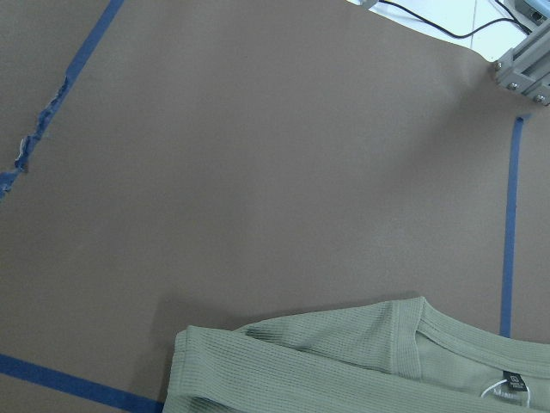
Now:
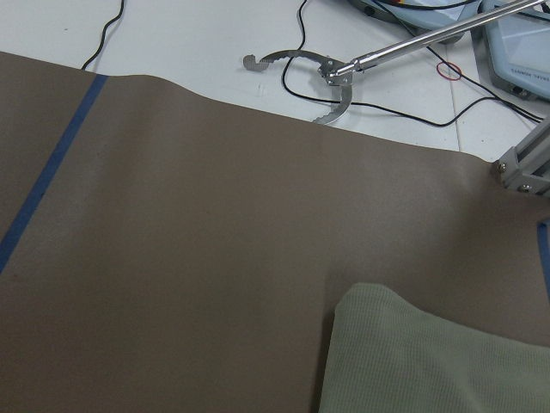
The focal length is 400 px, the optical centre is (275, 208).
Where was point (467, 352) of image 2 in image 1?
[433, 195]
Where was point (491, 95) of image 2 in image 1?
[511, 17]
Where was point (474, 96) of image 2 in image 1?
[495, 15]
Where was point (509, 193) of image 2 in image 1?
[499, 89]
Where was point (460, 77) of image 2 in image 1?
out of view
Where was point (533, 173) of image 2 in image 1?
[522, 72]
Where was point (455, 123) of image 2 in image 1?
[471, 38]
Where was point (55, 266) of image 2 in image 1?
[124, 74]
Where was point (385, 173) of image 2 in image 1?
[398, 53]
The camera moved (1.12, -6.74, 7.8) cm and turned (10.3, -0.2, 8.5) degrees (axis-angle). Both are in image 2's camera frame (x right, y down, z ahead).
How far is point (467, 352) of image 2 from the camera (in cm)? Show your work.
Match in image 1: (433, 195)
Lens distortion: small
Without the rotation = (433, 195) rotated by (-10.3, 0.2, -8.5) degrees = (437, 243)
Disparity in y = 243 - 352 = -109 px
Pixels from centre = 243 - 208 = 35 px
Depth = (focal length · move down - pixels from centre · move ahead) / disparity = (400 · (-6.74) - 35 · 7.8) / (-109) = (-2696 - 273) / (-109) = -2969 / (-109) = 27.2 cm
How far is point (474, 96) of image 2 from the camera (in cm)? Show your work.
Match in image 1: (495, 15)
Lens distortion: small
Without the rotation = (495, 15) rotated by (-10.3, 0.2, -8.5) degrees = (457, 69)
Disparity in y = 69 - 96 = -27 px
Pixels from centre = 69 - 208 = -139 px
Depth = (focal length · move down - pixels from centre · move ahead) / disparity = (400 · (-6.74) - (-139) · 7.8) / (-27) = (-2696 - (-1084.2)) / (-27) = -1611.8 / (-27) = 59.7 cm
